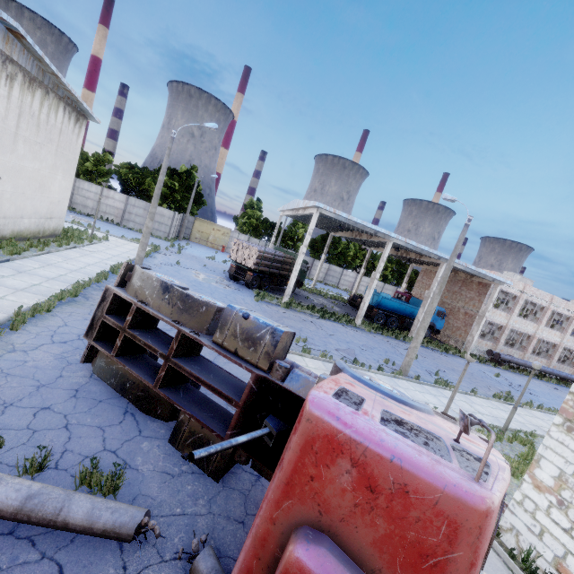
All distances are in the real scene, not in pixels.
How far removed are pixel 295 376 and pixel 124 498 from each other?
3.32 meters

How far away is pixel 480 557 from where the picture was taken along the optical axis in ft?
7.54

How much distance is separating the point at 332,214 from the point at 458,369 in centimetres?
1530

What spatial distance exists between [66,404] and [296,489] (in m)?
5.70

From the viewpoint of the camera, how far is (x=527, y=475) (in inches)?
249

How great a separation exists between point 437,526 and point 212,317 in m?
5.13

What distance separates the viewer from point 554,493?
5836mm

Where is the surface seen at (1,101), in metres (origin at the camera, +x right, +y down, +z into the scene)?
(-11.73, -7.61, 11.79)

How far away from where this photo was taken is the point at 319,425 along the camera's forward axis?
2.77 metres

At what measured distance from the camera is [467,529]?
2.26 meters

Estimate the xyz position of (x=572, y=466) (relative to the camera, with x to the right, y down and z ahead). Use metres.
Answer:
(5.68, 3.57, 5.70)

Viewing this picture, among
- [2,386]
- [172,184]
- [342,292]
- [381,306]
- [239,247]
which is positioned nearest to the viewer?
[2,386]

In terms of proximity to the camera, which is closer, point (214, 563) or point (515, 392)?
point (214, 563)

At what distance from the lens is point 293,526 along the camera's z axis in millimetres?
2676

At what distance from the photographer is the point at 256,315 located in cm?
607

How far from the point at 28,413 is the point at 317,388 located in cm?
585

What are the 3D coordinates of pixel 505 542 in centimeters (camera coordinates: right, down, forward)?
(484, 565, 636)

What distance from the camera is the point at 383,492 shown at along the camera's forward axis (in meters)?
2.46

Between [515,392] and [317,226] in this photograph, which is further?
[317,226]

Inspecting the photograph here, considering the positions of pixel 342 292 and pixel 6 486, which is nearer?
pixel 6 486

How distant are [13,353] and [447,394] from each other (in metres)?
17.7

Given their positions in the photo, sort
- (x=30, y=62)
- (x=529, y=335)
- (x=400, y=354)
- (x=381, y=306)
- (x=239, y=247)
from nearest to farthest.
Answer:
(x=30, y=62), (x=400, y=354), (x=239, y=247), (x=381, y=306), (x=529, y=335)

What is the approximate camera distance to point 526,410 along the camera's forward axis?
17297 millimetres
